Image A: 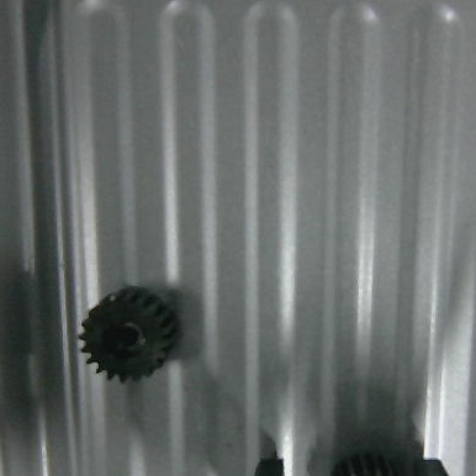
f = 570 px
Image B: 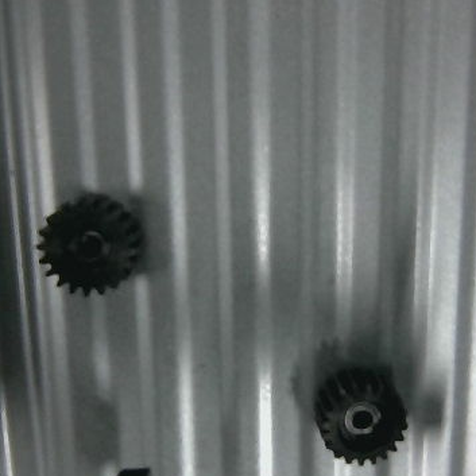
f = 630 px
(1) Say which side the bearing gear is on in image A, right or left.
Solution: Left.
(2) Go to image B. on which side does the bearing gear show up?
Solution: Left.
